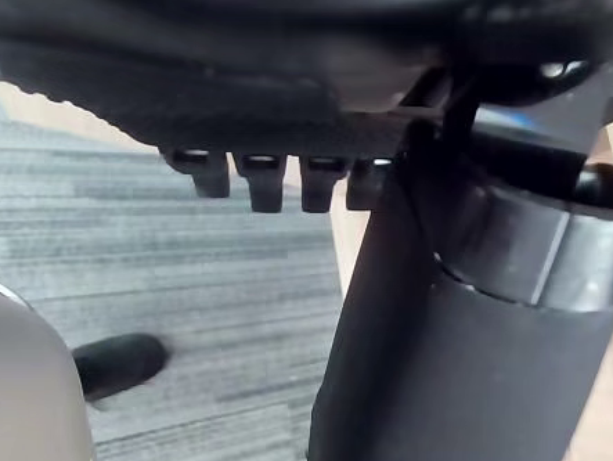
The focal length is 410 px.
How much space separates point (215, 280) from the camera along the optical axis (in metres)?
0.602

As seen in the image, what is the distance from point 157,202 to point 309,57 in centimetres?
59.6

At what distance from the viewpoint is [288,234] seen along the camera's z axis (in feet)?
2.165

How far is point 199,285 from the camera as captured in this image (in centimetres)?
59.3

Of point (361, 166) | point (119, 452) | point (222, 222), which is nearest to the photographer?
point (361, 166)

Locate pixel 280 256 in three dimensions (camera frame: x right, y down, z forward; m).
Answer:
(-0.041, 0.042, 0.645)

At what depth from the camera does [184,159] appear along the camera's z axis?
0.117 metres

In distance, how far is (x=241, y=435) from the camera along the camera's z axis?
0.556 meters

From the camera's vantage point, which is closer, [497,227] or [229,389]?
[497,227]

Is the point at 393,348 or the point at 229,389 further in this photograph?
the point at 229,389

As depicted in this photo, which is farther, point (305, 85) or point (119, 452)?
point (119, 452)

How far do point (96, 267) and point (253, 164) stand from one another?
0.509m

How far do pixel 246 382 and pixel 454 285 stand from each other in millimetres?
584

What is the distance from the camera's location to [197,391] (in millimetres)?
553

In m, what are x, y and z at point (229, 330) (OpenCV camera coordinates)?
(-0.112, 0.144, 0.590)

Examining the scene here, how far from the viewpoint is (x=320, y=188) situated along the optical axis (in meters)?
0.131

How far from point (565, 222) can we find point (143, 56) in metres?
0.048

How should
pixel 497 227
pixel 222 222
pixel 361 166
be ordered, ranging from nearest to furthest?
pixel 497 227 → pixel 361 166 → pixel 222 222

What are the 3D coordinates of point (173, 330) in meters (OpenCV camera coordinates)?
(-0.181, 0.137, 0.565)

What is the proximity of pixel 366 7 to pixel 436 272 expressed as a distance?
0.088 ft

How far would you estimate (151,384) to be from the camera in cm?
53.6

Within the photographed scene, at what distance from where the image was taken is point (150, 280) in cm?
57.3

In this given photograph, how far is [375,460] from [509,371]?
0.070 feet
